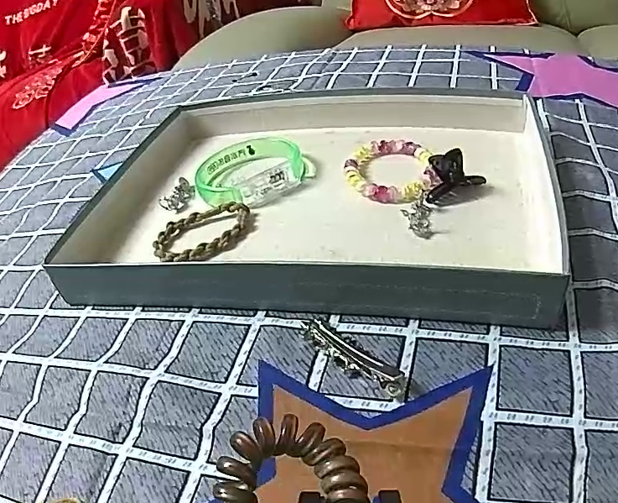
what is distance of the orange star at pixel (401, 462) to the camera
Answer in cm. Roughly 18.8cm.
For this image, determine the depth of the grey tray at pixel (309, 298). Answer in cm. 25.3cm.
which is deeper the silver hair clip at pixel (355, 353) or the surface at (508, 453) I think the silver hair clip at pixel (355, 353).
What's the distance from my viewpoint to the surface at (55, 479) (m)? Roughly 0.210m.
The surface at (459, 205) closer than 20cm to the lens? No
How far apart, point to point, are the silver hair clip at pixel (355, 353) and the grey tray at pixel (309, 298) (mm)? roughly 38mm
